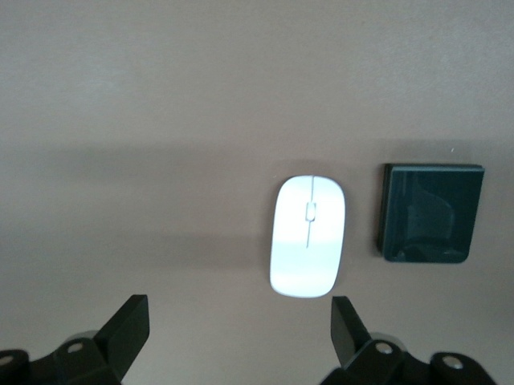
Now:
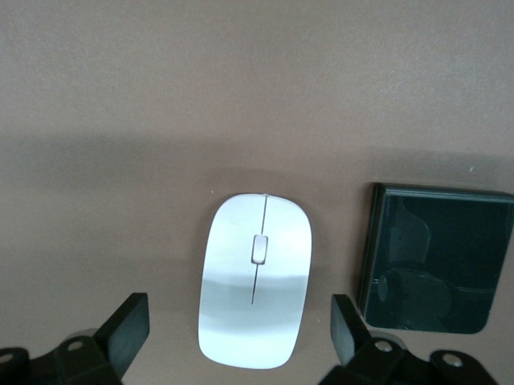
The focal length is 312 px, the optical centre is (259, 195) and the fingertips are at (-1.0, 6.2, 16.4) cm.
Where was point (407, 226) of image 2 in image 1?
[409, 192]
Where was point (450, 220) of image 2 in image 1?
[438, 185]
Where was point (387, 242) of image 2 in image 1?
[395, 204]
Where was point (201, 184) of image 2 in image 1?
[265, 172]
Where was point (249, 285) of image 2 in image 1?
[304, 236]
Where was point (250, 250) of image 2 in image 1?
[304, 213]
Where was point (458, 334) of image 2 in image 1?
[449, 263]
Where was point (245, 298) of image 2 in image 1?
[302, 245]
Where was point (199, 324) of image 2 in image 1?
[271, 269]
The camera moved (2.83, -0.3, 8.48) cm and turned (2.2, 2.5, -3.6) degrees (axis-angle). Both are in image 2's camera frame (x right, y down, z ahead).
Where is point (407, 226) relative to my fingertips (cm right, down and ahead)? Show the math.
In image 1: (409, 192)
Lens distortion: small
Without the rotation = (409, 192) rotated by (-2.2, -2.5, 3.6) degrees = (392, 213)
Parallax in x = 392 - 407 = -15 px
Pixels from centre = 392 - 259 = 133 px
Depth = (focal length × move right - pixels from centre × move ahead) / parallax = (312 × 2.83 - 133 × 8.48) / (-15) = (882.96 - 1127.84) / (-15) = -244.88 / (-15) = 16.3 cm
Right of the camera = (x - centre x) × depth / focal length = (407 - 259) × 16.3 / 312 = 7.7 cm
Down from the camera = (y - centre y) × depth / focal length = (226 - 195) × 16.3 / 312 = 1.6 cm
From the fingertips = (right, down, depth) - fingertips = (7.7, 1.6, 16.3) - (-1.0, 6.2, 16.4) = (8.7, -4.6, -0.1) cm
Would closing now pinch that exact spot? no
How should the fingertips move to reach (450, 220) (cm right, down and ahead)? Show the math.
In image 1: (438, 185)
Lens distortion: small
Without the rotation = (438, 185) rotated by (-2.2, -2.5, 3.6) degrees = (420, 208)
Parallax in x = 420 - 450 = -30 px
Pixels from centre = 420 - 259 = 161 px
Depth = (focal length × move right - pixels from centre × move ahead) / parallax = (312 × 2.83 - 161 × 8.48) / (-30) = (882.96 - 1365.28) / (-30) = -482.32 / (-30) = 16.1 cm
Right of the camera = (x - centre x) × depth / focal length = (450 - 259) × 16.1 / 312 = 9.9 cm
Down from the camera = (y - centre y) × depth / focal length = (220 - 195) × 16.1 / 312 = 1.3 cm
From the fingertips = (right, down, depth) - fingertips = (9.9, 1.3, 16.1) - (-1.0, 6.2, 16.4) = (10.9, -4.9, -0.3) cm
Would closing now pinch that exact spot? no
